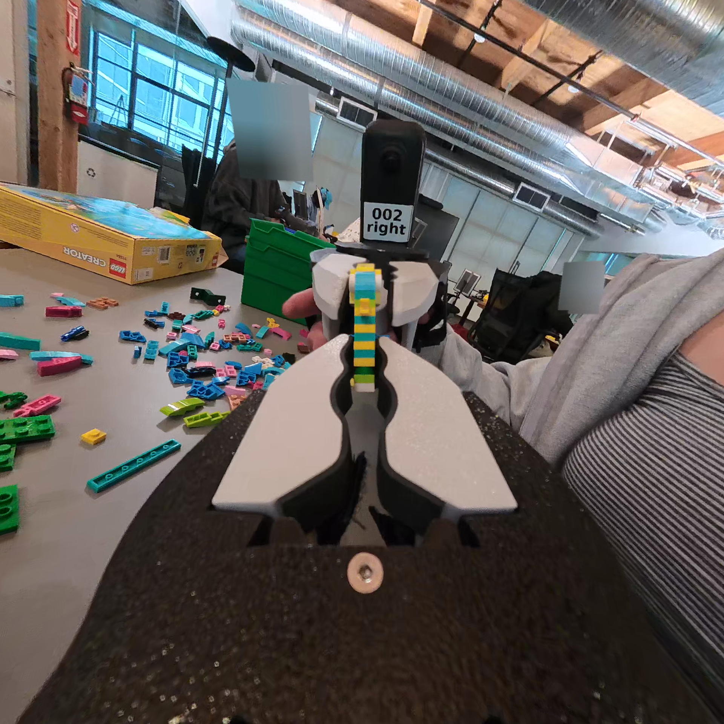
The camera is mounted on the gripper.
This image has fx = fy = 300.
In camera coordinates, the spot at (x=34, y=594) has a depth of 0.113 m.
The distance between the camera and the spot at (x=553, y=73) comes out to 3.087 m.
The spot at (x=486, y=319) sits 2.893 m from the camera.
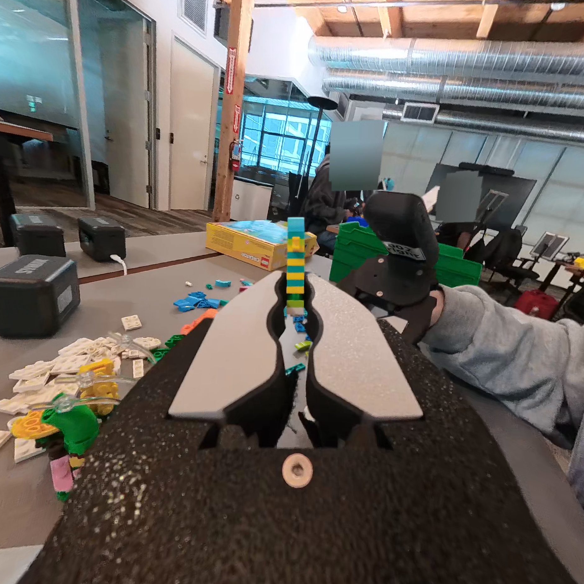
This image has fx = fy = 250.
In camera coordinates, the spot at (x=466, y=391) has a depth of 0.313 m.
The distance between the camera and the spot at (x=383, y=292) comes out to 0.240 m.
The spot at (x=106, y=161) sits 4.306 m from the camera.
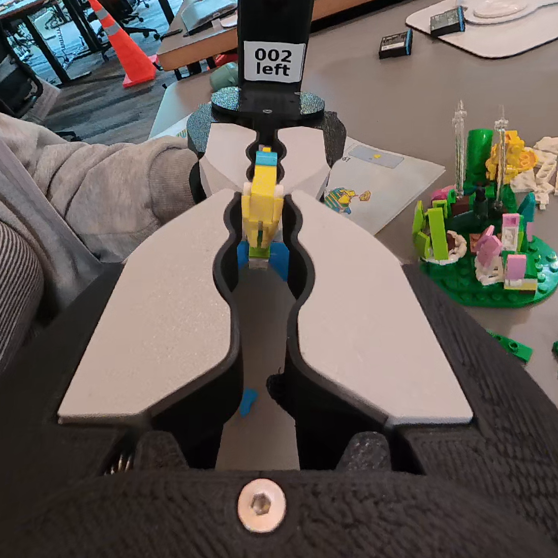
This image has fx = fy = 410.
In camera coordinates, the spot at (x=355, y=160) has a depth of 0.380 m.
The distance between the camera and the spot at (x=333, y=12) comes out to 0.632 m.
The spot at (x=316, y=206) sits 0.115 m from the camera.
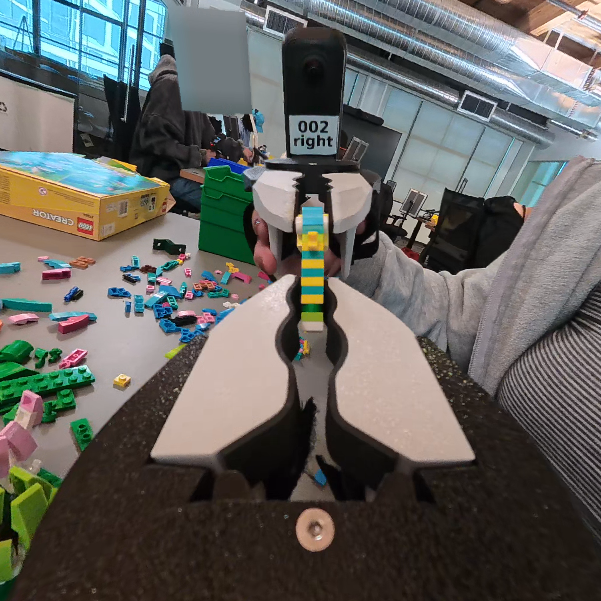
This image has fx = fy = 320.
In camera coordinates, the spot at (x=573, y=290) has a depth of 0.260 m.
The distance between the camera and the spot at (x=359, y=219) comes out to 0.166 m.
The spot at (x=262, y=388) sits 0.078 m from the camera.
